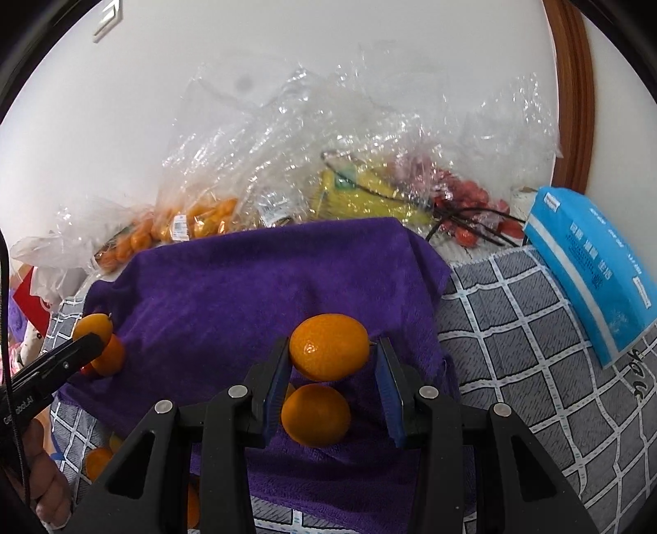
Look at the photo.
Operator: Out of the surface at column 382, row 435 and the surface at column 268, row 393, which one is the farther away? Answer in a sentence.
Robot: The surface at column 382, row 435 is farther.
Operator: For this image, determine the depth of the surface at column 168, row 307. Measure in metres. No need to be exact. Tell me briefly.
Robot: Roughly 0.22 m from the viewpoint.
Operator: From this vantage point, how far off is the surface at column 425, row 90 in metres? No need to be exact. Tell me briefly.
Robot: Maybe 0.26 m.
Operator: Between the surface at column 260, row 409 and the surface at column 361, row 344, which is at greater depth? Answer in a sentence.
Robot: The surface at column 361, row 344 sits farther back.
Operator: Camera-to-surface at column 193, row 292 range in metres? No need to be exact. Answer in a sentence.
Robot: It's about 0.23 m away.
